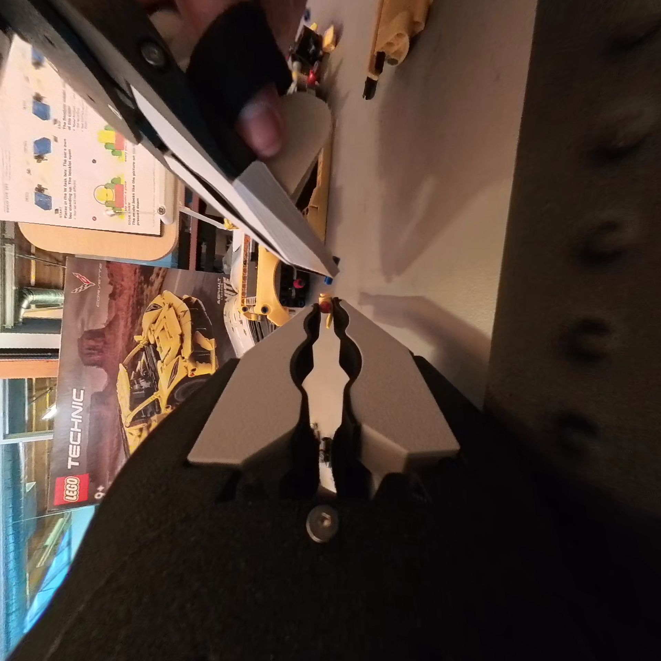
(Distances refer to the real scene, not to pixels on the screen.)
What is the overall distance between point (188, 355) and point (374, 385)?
1.594 ft

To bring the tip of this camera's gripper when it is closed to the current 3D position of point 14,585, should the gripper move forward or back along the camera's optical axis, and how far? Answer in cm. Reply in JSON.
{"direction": "forward", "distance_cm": 304.3}

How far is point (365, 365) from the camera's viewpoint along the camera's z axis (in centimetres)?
9.2

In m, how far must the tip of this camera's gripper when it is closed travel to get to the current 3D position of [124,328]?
0.454

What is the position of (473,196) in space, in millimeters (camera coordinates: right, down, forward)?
(56, -53, 109)

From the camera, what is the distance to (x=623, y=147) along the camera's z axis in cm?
5.7

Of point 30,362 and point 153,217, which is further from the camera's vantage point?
point 30,362

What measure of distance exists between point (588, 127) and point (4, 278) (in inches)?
178.85

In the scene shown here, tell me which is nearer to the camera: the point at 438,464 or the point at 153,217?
the point at 438,464

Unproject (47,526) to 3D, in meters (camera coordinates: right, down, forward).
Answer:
(-3.729, 2.577, 3.652)

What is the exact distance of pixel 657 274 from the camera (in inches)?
2.06

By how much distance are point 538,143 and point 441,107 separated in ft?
0.239

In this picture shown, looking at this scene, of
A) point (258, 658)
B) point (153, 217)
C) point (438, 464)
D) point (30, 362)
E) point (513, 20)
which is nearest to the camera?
point (258, 658)

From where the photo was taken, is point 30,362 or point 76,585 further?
point 30,362

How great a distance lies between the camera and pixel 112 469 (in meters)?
0.435

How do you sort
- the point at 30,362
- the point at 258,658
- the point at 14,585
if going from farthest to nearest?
the point at 14,585 → the point at 30,362 → the point at 258,658

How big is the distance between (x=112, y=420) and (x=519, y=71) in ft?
1.913

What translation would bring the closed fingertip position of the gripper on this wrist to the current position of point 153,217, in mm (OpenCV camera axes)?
(-284, -167, 292)

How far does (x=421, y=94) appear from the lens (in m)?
0.136

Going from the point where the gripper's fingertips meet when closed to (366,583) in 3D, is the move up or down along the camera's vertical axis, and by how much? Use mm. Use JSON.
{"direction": "down", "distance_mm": 53}

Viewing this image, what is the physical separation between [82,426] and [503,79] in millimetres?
598

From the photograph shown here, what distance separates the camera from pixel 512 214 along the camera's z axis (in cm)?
8.0

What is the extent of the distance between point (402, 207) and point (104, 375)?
1.679 ft

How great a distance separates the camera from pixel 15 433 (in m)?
3.103

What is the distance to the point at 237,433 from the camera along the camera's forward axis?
0.229 feet

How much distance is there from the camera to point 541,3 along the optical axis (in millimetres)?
75

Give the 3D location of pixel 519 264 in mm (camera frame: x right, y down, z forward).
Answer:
(52, -18, 77)
